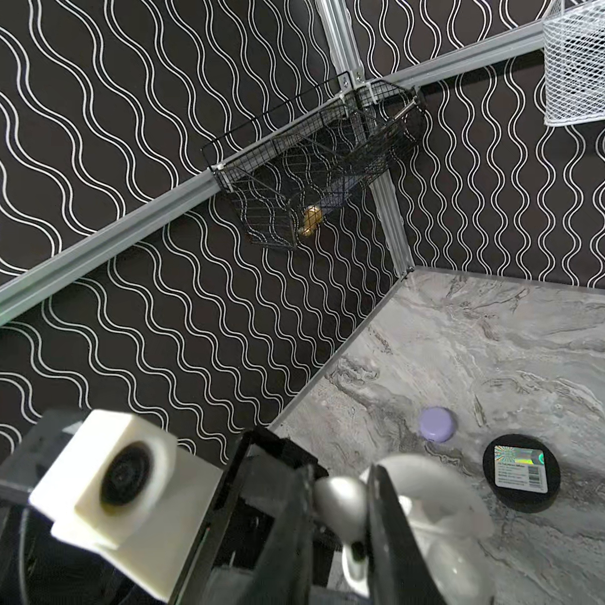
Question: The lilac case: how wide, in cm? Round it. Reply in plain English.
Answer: The physical width of the lilac case comes out to 6cm.

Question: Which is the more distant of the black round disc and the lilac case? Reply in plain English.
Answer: Between the black round disc and the lilac case, the more distant from the lens is the lilac case.

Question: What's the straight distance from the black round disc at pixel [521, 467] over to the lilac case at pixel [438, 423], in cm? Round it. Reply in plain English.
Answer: A string stretched from the black round disc to the lilac case would measure 12cm.

